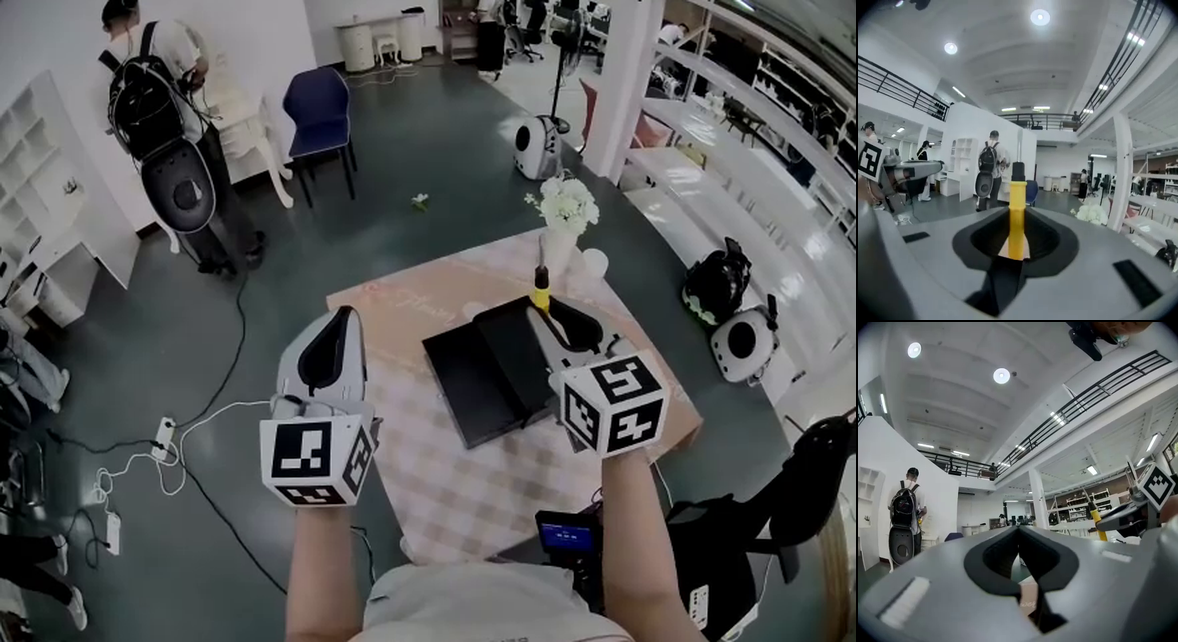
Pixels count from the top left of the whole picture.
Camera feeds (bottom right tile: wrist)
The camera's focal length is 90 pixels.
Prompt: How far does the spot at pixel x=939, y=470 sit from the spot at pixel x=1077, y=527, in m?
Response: 3.621 m

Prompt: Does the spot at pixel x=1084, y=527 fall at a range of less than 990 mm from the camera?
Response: no

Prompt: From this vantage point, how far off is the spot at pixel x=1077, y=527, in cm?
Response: 184.8 cm

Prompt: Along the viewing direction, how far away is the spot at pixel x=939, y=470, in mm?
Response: 1965 mm

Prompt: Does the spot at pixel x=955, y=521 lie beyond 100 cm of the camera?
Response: yes

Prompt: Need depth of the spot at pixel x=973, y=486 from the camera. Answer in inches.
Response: 154.0 in

